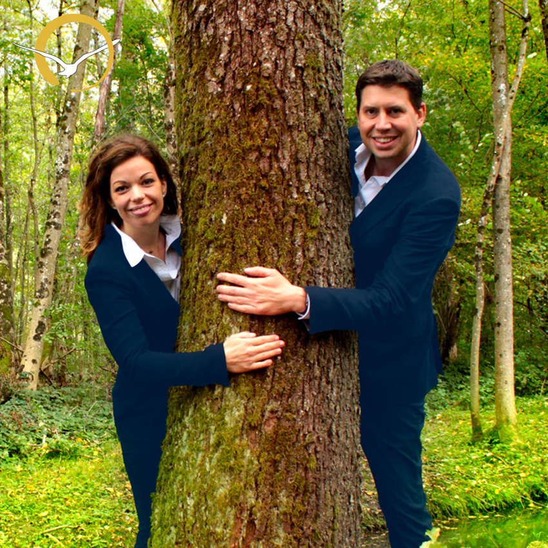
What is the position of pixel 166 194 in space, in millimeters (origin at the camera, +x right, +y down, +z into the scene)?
(-545, -401, 2475)

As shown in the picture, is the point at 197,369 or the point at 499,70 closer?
the point at 197,369

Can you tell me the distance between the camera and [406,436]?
7.94 feet

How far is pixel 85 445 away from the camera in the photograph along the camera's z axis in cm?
658

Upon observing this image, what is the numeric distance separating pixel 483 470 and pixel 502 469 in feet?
0.75

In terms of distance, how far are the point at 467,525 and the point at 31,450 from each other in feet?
16.8

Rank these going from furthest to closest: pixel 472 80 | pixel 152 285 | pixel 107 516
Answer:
pixel 472 80 → pixel 107 516 → pixel 152 285

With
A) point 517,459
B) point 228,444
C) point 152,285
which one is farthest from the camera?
point 517,459

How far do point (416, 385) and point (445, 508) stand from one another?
347 centimetres

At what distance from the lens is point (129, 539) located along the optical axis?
395cm

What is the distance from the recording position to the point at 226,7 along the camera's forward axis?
2.05m

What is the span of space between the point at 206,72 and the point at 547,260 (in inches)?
429

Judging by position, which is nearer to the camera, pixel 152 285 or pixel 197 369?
pixel 197 369

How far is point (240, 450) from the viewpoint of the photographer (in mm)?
1830

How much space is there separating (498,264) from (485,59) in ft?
20.0

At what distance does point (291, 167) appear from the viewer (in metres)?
2.01

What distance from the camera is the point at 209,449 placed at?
1882 millimetres

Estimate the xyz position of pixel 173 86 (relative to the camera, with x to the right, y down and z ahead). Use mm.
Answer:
(-1776, -3298, 8641)

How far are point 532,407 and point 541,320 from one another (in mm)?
5061

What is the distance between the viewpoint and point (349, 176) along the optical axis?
2232 mm

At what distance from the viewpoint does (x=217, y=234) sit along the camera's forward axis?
202 centimetres

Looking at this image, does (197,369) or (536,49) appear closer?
(197,369)

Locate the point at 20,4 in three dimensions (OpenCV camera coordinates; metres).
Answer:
(-6.43, -6.84, 12.47)
